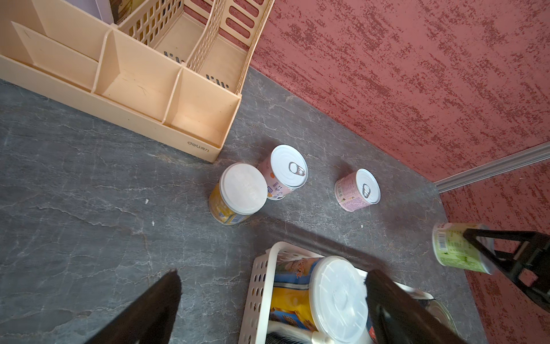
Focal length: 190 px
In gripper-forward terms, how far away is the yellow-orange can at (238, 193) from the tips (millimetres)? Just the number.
143

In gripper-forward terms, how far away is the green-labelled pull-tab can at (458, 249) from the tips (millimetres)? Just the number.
167

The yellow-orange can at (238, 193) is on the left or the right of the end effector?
left

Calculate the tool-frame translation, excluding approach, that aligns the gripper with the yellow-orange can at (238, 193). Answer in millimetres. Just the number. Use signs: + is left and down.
44, 46

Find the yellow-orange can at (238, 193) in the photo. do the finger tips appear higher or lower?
lower

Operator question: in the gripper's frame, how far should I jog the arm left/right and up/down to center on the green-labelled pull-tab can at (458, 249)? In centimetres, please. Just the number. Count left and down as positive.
-30.8, 16.6

